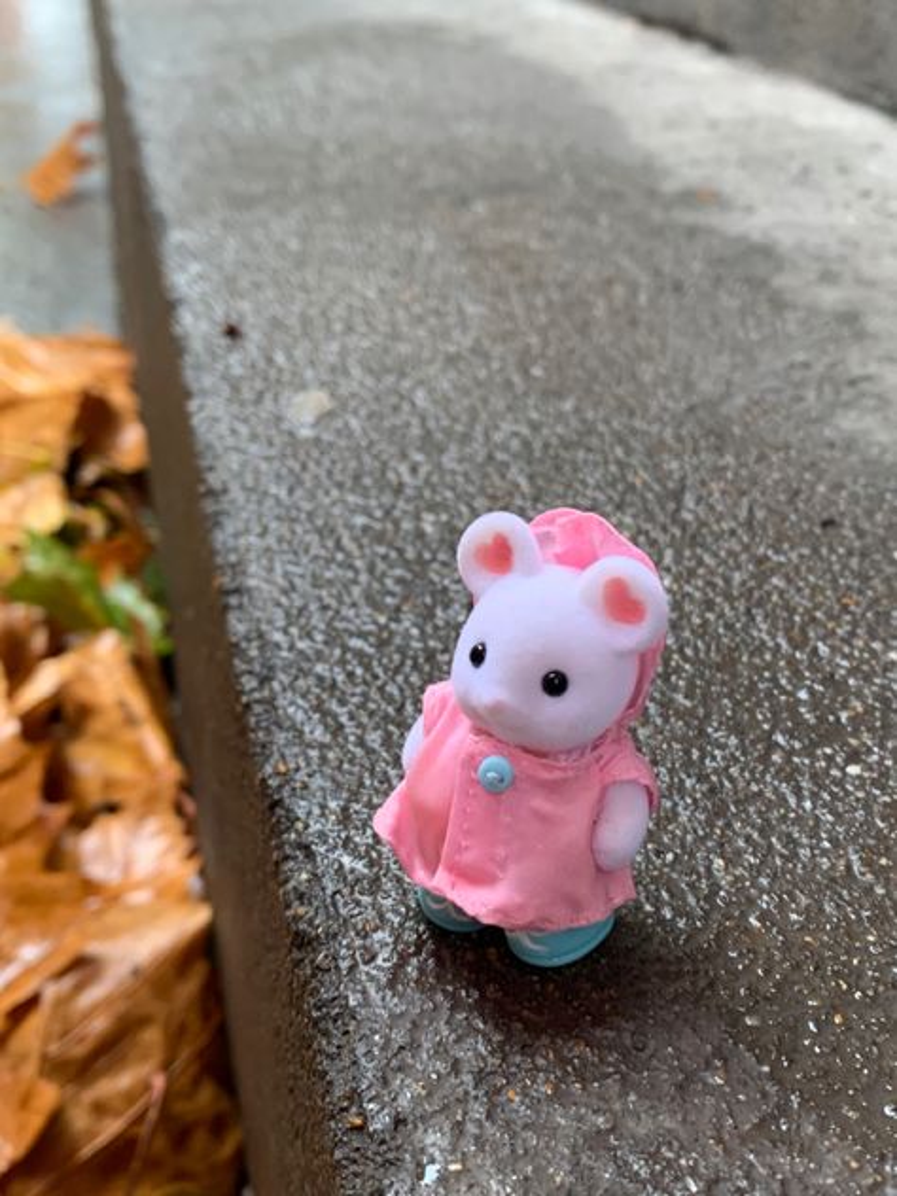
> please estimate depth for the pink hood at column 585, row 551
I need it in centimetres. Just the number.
28.1
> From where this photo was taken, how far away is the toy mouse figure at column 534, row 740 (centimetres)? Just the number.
27.5
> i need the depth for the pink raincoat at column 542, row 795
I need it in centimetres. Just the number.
28.3
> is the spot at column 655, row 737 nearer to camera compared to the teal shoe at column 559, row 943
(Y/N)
N
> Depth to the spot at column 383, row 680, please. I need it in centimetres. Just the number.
36.6
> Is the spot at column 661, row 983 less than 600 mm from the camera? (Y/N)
Y
